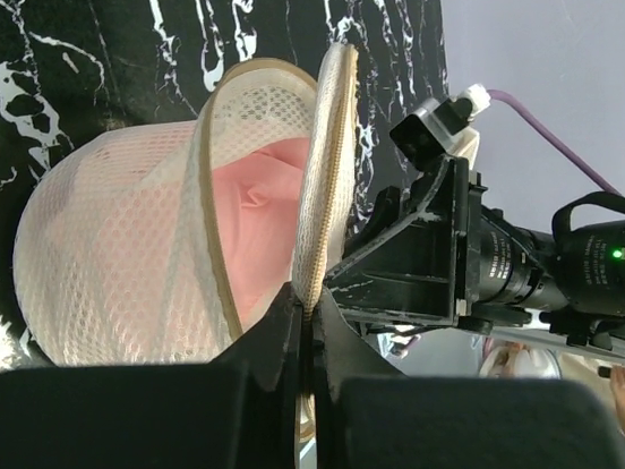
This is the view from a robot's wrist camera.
> Depth estimate for the point at (583, 113), please.
Options: 63.2 cm | 17.3 cm | 33.1 cm
63.2 cm
> Need depth of the bra seen at (263, 224) from the camera.
Options: 47.1 cm | 25.8 cm
25.8 cm
> please estimate depth for the point at (563, 198)
Options: 69.9 cm | 140.4 cm
69.9 cm
> how far away is the point at (127, 210) from the camera in this shot
Options: 19.9 cm | 31.9 cm
19.9 cm
> In this picture, how far from the camera is the point at (100, 446)?
Options: 9.9 cm | 17.7 cm | 3.1 cm | 5.6 cm
3.1 cm
